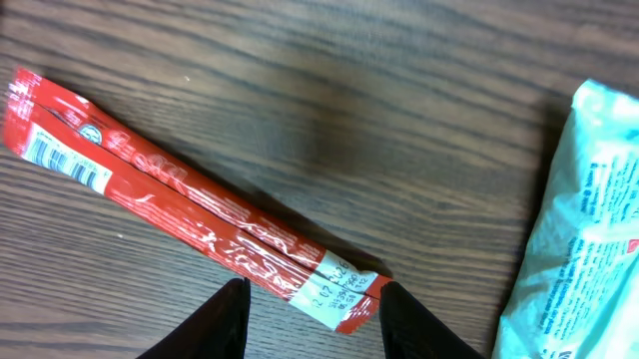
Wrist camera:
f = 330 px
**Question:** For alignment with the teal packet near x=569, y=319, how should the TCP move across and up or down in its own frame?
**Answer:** Aligning the claw with the teal packet near x=569, y=319 in the gripper's frame takes 9.0 centimeters right and 2.2 centimeters down.

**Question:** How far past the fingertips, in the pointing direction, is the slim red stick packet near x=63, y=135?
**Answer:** The slim red stick packet near x=63, y=135 lies ahead of the gripper tips, along the gripper axis, by 3.9 centimeters.

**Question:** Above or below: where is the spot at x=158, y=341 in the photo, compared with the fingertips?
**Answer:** In the photo, the spot at x=158, y=341 is below the fingertips.

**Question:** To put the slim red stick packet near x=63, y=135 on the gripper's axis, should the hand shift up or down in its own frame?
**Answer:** In the end effector's frame, pointing straight at the slim red stick packet near x=63, y=135 requires the gripper to move up.

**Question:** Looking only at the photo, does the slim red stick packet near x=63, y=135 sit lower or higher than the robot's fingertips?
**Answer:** The slim red stick packet near x=63, y=135 is higher in the photo.

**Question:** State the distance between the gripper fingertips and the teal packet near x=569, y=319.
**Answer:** The distance separating the teal packet near x=569, y=319 from the fingertips is 9.3 centimeters.

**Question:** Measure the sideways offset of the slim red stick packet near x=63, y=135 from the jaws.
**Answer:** The sideways correction needed to align the end effector with the slim red stick packet near x=63, y=135 is 9.2 centimeters left.

